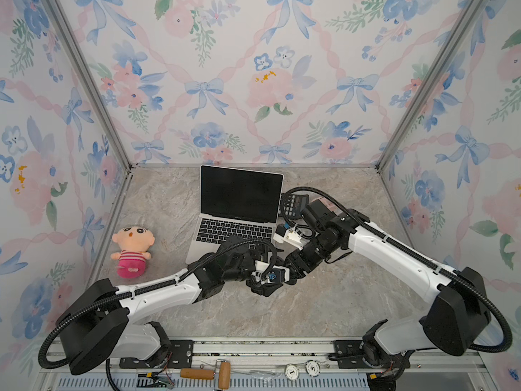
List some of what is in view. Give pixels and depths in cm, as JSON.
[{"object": "silver laptop black screen", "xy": [250, 214], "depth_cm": 103.7}, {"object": "black wireless mouse", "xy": [265, 289], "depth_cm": 69.6}, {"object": "wooden handle roller", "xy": [222, 370], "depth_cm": 71.5}, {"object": "aluminium front rail frame", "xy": [265, 364], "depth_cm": 74.4}, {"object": "black calculator", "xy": [294, 204], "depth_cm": 106.1}, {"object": "small electronics board wires", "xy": [161, 377], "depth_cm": 72.9}]
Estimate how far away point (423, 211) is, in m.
0.984
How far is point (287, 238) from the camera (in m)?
0.731
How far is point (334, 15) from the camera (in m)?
0.806
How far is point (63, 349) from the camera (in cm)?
43.5
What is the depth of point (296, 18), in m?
0.811
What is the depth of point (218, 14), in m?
0.803
